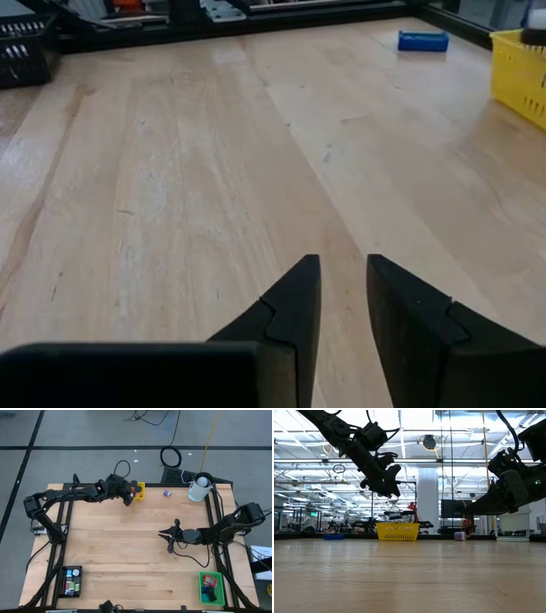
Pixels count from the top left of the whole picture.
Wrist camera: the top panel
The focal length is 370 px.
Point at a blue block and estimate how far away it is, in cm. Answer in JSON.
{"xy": [424, 41], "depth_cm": 46.6}
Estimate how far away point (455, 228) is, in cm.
22.5
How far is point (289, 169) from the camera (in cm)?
27.7
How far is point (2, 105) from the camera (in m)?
0.38
